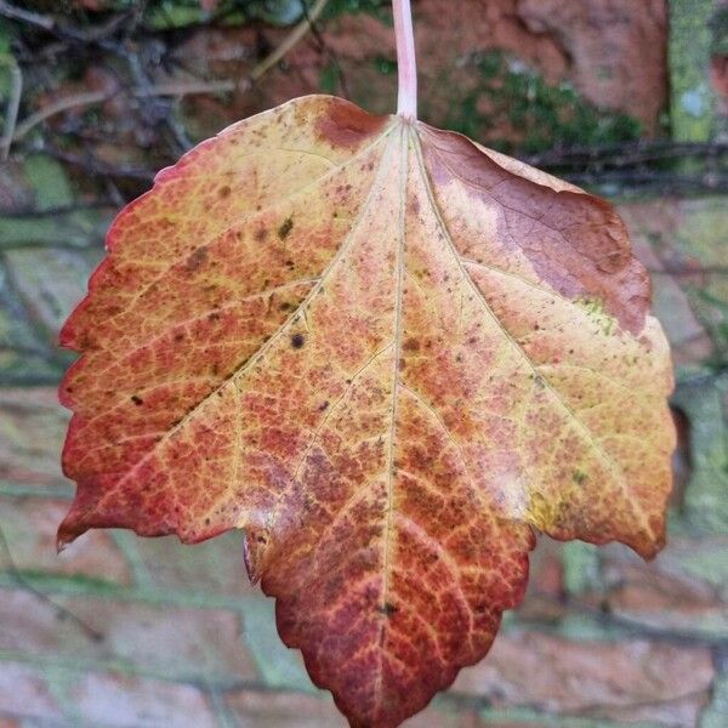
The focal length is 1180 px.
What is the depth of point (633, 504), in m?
0.287
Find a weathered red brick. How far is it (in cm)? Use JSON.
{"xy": [593, 677], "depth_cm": 43.3}
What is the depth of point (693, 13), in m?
0.352
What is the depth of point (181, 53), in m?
0.377
